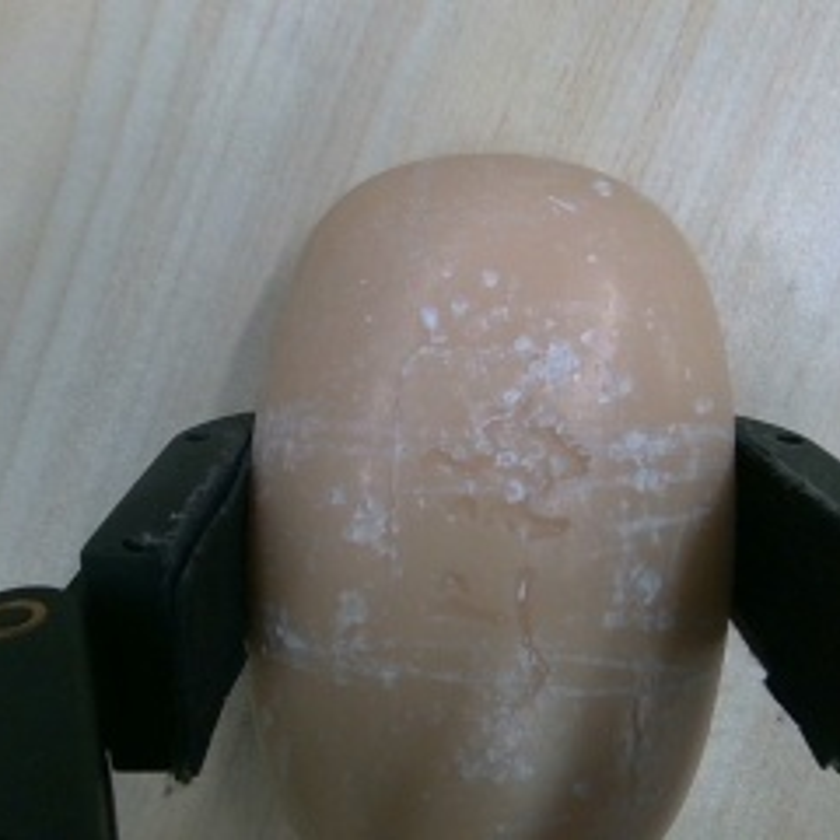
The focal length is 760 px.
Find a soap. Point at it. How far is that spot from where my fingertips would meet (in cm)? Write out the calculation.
Where the fingertips would meet: at (481, 470), depth ≈ 11.4 cm
Soap: at (495, 418), depth ≈ 7.4 cm
Ahead = object depth - fingertip depth = 7.4 - 11.4 = -4.0 cm
Right of the fingertips ≈ -0.2 cm
Down from the fingertips ≈ -0.8 cm
Straight-line distance = √(ahead² + right² + down²) = √((-4.0)² + (-0.2)² + (-0.8)²) = 4.1 cm
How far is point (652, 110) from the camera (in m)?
0.11
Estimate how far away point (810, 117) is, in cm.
11.0
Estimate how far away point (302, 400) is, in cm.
7.9
